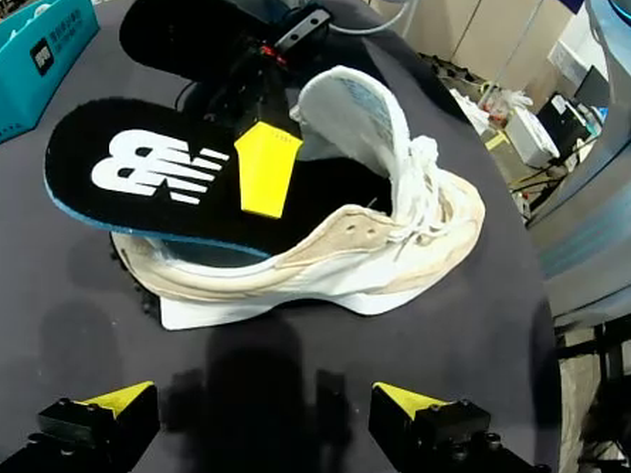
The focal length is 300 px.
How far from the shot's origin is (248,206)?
0.13 m

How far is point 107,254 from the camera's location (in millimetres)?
210

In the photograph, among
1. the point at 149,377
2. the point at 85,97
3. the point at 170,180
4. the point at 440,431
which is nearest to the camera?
the point at 440,431

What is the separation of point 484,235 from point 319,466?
282 millimetres

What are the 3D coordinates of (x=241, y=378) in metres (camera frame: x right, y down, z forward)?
(-0.050, 0.101, 0.191)

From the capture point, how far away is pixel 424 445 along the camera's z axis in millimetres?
66

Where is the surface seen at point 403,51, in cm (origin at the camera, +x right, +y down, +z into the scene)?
(18.4, -36.1, 48.7)

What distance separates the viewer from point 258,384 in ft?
0.63

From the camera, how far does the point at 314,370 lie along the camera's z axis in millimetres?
204

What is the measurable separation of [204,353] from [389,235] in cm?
15.0

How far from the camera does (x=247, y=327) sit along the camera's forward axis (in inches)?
8.22

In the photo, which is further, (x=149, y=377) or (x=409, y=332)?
(x=409, y=332)

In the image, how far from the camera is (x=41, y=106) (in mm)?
271

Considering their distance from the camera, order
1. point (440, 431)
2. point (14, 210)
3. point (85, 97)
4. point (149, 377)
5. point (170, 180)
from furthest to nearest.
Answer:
point (85, 97) → point (14, 210) → point (149, 377) → point (170, 180) → point (440, 431)

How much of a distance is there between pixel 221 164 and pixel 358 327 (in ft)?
0.53

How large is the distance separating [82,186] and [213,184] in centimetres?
5.4

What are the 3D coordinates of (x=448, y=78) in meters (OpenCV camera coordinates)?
(1.159, -1.338, 2.094)

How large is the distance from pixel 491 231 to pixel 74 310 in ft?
1.40

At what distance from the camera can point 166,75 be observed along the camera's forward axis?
1.098 ft

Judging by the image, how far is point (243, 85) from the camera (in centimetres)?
15.2

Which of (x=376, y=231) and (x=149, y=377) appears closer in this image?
(x=376, y=231)

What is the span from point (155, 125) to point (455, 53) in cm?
273.4
